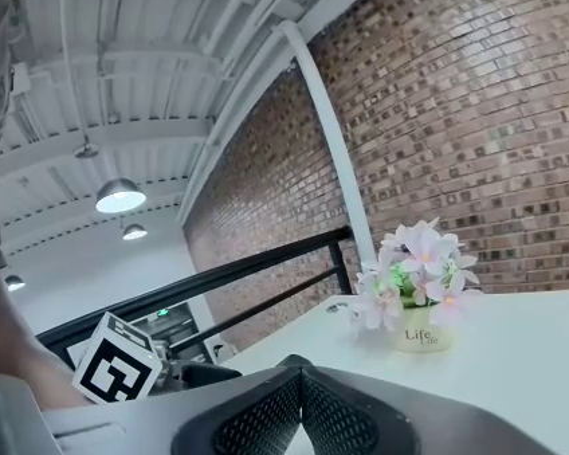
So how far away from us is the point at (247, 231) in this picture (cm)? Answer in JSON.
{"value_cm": 246.0}

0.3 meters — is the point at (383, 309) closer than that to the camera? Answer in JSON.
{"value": true}

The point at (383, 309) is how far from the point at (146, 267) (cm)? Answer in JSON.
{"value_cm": 570.6}

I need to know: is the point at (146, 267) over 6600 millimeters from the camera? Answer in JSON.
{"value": false}

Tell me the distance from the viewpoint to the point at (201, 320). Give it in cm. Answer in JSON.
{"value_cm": 511.6}

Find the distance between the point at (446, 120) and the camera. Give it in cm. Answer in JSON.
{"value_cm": 76.2}

